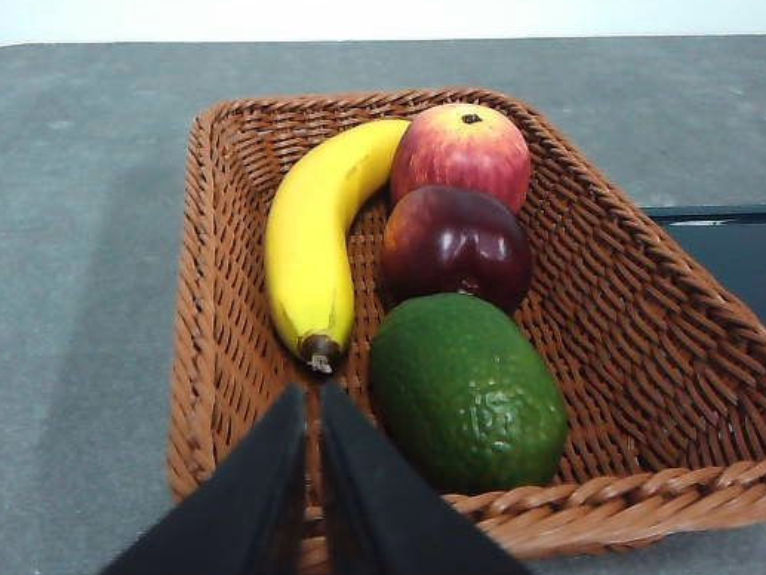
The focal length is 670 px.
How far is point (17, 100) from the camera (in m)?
0.564
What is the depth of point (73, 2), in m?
0.664
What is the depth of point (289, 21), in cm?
69.4
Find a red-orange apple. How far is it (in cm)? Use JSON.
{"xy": [455, 144], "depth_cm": 32.3}
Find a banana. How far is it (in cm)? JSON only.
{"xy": [320, 196], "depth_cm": 32.9}
